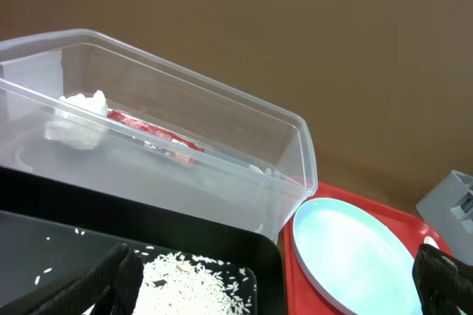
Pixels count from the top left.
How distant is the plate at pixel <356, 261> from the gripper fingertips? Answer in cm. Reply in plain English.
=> Something like 30.9 cm.
